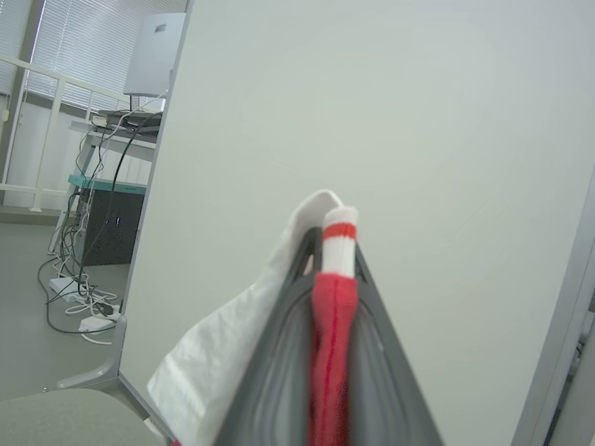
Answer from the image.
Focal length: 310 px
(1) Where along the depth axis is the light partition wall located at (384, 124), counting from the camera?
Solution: 0.503 meters
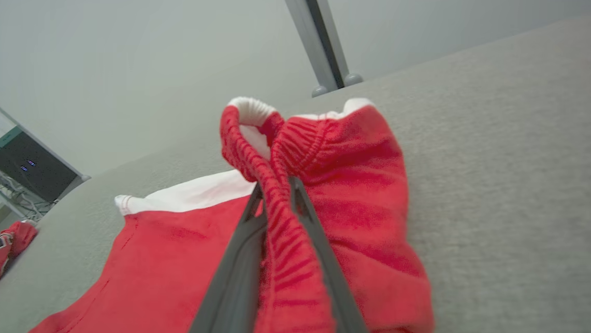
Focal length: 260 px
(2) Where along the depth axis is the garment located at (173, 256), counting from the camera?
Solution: 0.173 meters
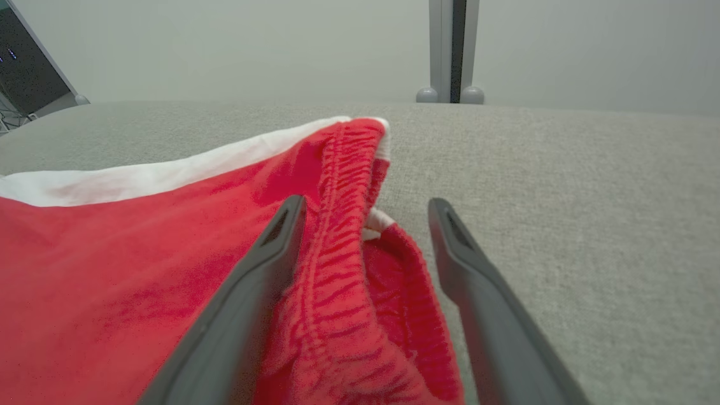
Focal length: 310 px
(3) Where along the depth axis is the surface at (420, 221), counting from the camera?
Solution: 0.157 meters
